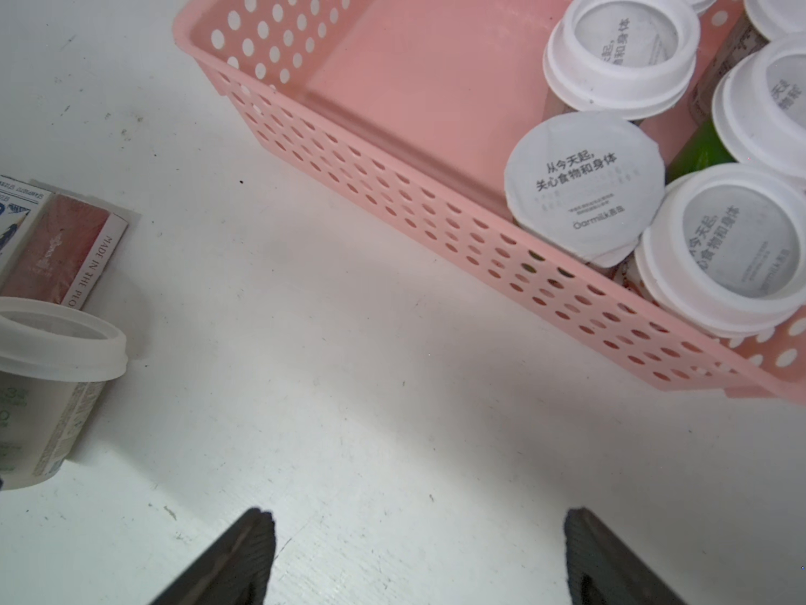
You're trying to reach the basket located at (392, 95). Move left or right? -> Left
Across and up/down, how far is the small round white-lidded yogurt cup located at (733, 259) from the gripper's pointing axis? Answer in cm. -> Right by 13.9 centimeters, then up by 4.0 centimeters
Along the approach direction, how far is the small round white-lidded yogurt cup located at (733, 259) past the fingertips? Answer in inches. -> Approximately 3.6 inches
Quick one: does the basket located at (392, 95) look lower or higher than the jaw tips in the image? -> Higher
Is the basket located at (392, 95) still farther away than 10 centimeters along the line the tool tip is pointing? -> Yes
